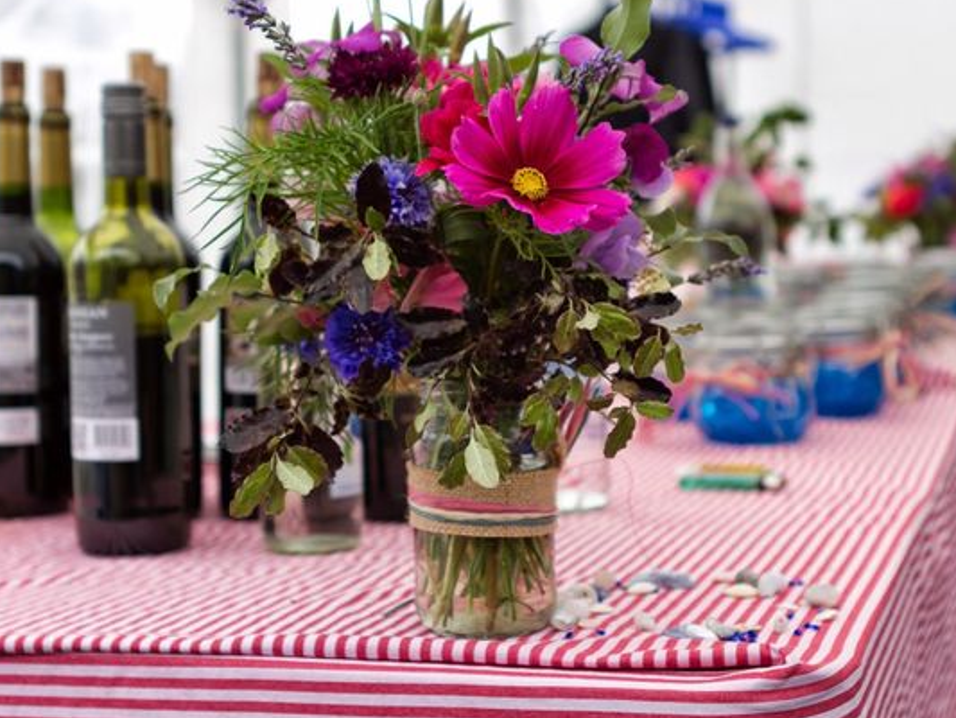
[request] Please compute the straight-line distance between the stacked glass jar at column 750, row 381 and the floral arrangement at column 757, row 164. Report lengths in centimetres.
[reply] Looks like 85.4 centimetres.
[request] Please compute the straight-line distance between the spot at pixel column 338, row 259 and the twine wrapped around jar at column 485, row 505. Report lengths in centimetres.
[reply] Looks like 16.0 centimetres.
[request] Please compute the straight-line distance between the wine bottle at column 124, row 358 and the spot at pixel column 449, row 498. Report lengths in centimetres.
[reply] Looks like 28.9 centimetres.
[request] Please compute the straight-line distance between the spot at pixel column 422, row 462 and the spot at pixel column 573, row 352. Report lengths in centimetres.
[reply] Looks like 11.2 centimetres.
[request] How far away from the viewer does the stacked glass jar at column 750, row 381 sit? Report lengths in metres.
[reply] Approximately 1.750 metres.
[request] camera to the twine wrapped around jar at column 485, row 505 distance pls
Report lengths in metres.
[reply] 1.165 metres or so.
